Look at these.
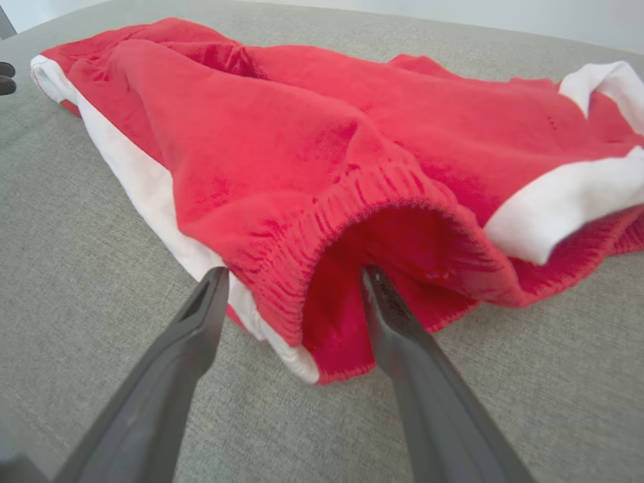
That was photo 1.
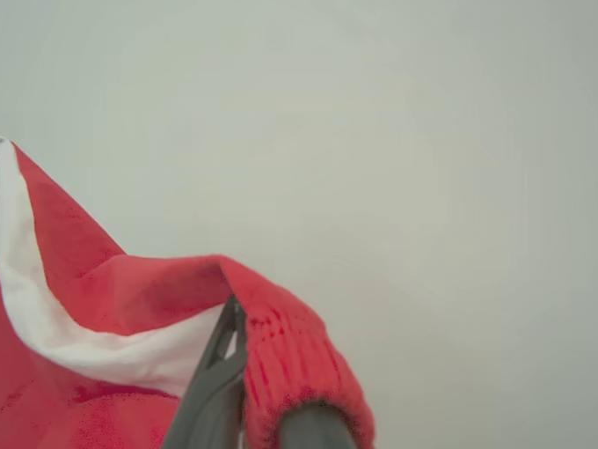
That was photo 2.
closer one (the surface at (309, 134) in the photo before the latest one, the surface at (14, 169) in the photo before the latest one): surface at (309, 134) in the photo before the latest one
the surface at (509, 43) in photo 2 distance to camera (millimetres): 351
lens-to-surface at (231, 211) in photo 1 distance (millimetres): 111
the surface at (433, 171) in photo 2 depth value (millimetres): 393
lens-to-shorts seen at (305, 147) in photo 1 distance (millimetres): 123
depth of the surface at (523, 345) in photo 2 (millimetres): 367
